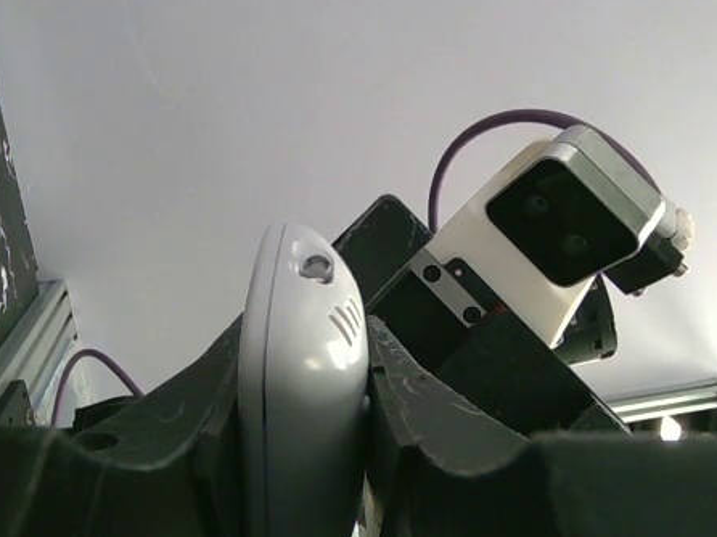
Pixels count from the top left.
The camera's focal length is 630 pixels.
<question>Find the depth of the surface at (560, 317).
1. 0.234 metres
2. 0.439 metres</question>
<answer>1</answer>
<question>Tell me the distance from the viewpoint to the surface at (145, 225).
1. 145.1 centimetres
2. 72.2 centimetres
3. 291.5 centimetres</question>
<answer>2</answer>
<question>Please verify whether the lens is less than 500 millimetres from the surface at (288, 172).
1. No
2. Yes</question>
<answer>1</answer>
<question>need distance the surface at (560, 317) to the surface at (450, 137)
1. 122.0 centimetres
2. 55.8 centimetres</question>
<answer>2</answer>
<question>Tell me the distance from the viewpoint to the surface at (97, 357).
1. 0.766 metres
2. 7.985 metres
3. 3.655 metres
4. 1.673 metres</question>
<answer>1</answer>
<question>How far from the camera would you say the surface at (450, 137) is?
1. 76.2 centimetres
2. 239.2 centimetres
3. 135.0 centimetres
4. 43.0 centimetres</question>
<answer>1</answer>
